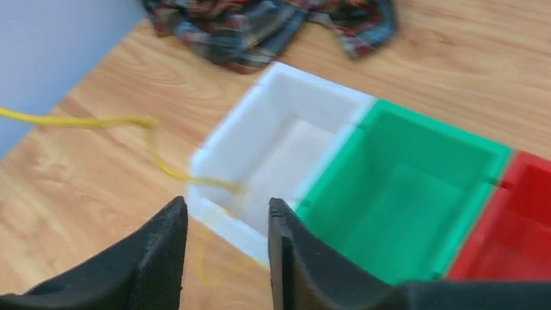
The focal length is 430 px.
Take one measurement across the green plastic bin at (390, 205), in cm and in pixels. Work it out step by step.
Actual span ~ 11.8 cm
Edges: (339, 150), (470, 228)
Span in the image = sqrt((470 - 339)**2 + (228 - 150)**2) = 152 px
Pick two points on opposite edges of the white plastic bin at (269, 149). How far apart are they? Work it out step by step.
Actual span ~ 18.4 cm
Edges: (215, 232), (317, 78)
Span in the image = sqrt((317 - 215)**2 + (232 - 78)**2) = 185 px
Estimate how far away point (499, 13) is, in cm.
51.2
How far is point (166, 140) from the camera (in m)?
0.556
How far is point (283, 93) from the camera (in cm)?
47.9
